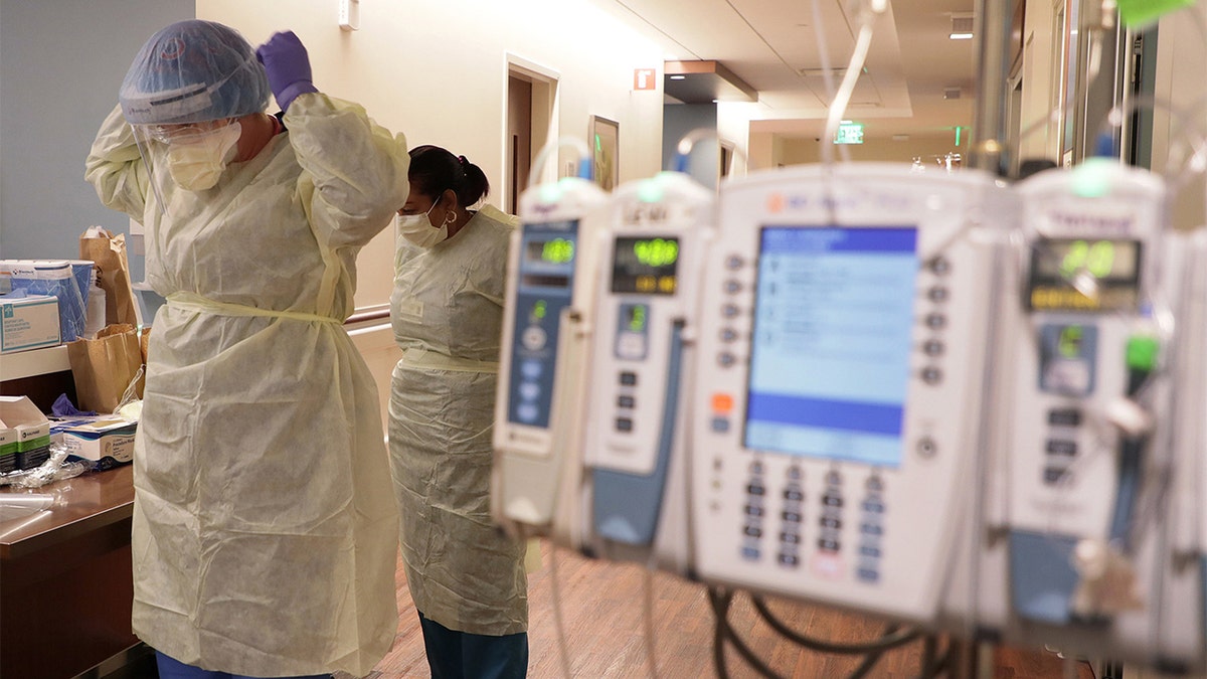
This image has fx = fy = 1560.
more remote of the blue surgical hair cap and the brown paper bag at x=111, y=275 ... brown paper bag
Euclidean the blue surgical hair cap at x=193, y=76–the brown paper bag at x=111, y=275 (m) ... 1.26
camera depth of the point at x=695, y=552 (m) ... 1.66
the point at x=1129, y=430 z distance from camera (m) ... 1.52
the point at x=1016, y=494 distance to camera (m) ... 1.56
